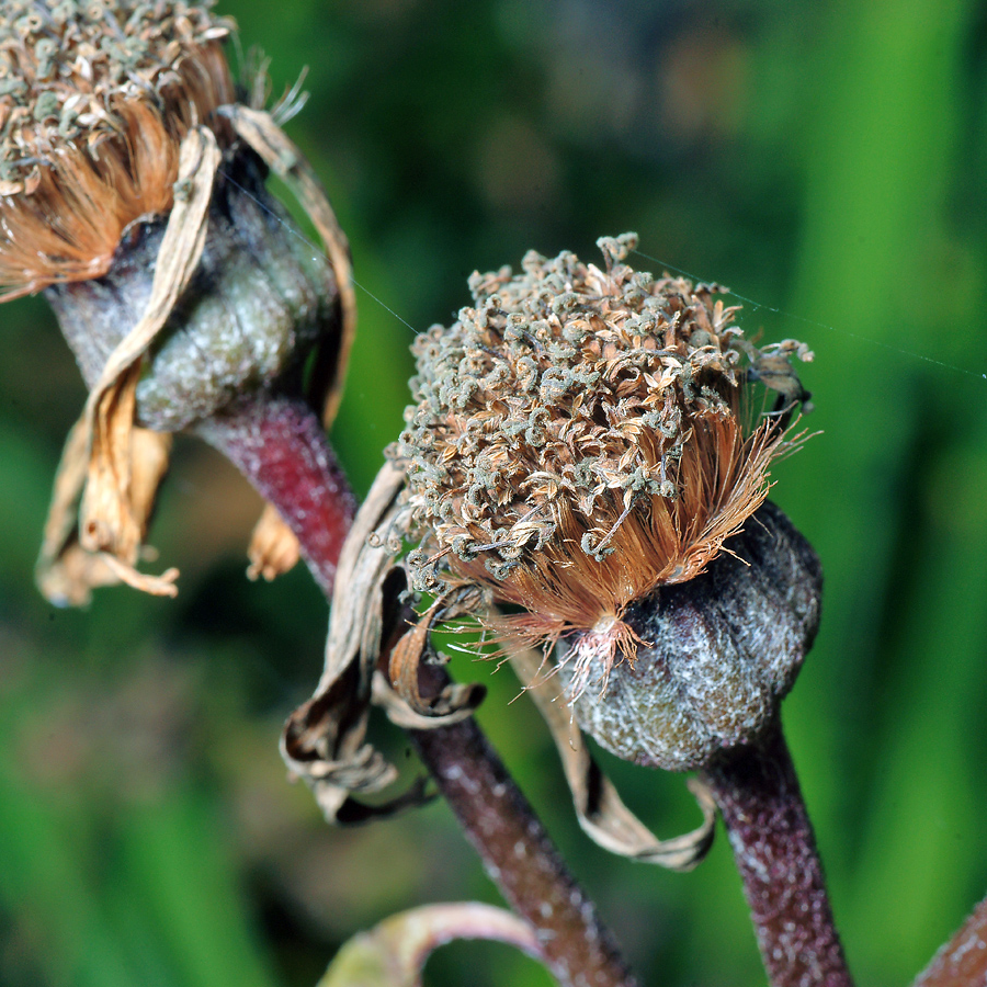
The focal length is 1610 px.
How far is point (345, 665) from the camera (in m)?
0.087
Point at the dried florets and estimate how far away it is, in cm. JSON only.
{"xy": [583, 441], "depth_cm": 7.6}
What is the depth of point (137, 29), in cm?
9.0
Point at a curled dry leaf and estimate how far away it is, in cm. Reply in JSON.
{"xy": [116, 427], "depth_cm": 9.5}
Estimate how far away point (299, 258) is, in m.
0.094
